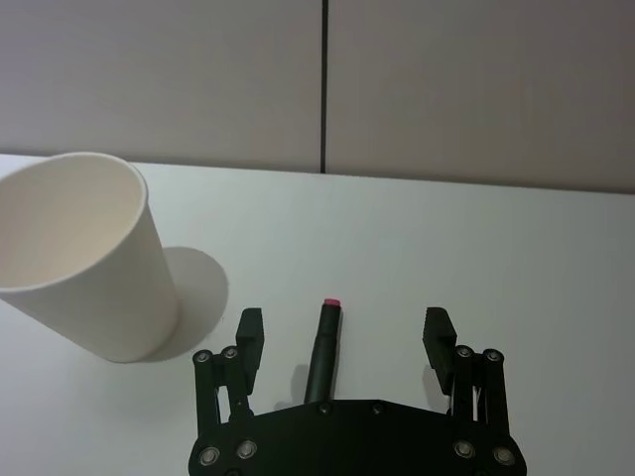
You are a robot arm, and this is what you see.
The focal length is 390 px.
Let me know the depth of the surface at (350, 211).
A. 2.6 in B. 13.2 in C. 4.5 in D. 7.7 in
B
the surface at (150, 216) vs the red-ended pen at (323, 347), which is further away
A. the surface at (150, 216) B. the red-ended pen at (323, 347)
B
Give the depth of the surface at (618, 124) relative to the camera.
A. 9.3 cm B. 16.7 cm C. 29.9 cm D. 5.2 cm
C
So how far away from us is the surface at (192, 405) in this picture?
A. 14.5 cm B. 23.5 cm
B
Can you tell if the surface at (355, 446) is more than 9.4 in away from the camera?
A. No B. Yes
A
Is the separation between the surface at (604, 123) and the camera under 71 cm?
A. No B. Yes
B
